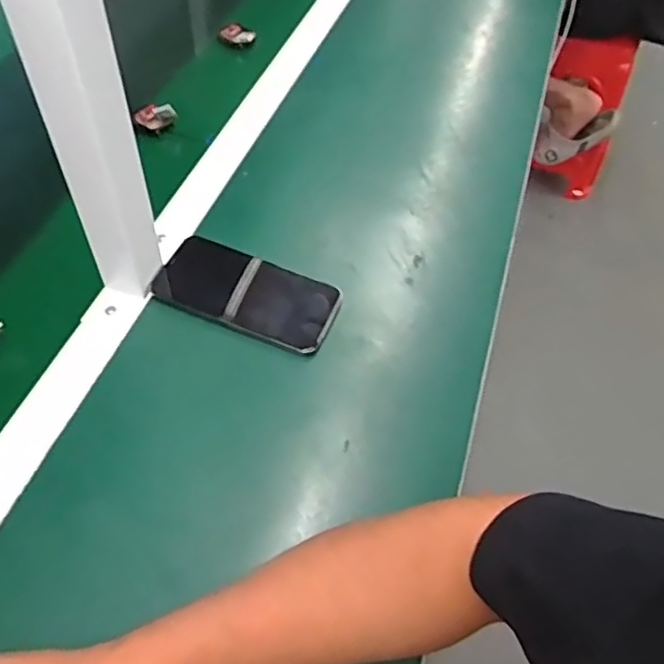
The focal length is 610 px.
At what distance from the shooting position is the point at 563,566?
0.323 meters

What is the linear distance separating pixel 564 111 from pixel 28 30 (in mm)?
1312

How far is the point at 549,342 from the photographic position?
4.889 ft

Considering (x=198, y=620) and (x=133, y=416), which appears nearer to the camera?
(x=198, y=620)

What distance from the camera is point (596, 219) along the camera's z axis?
1596 millimetres

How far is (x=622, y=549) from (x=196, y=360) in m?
0.328

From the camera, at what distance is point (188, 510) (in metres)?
0.440

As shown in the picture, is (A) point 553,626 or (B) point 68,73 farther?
(B) point 68,73

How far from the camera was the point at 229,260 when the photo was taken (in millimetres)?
559

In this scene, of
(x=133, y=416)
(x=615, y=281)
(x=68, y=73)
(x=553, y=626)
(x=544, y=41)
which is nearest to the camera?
(x=553, y=626)

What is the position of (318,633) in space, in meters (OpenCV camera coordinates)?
(-0.008, 0.169, 0.343)

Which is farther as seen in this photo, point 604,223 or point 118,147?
point 604,223

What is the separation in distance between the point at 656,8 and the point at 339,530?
1.361 meters

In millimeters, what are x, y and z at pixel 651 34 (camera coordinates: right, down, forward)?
(672, -625, 1288)

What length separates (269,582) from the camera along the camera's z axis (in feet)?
1.172

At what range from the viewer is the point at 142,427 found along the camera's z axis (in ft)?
1.519

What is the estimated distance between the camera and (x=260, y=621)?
34.2 centimetres

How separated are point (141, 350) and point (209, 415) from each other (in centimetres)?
8.3

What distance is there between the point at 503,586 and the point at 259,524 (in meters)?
0.190

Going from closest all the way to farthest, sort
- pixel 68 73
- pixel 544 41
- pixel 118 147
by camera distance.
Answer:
1. pixel 68 73
2. pixel 118 147
3. pixel 544 41

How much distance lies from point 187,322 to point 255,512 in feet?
0.551

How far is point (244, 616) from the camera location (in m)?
0.343

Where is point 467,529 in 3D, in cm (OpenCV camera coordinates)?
(7.9, 11.6, 35.9)
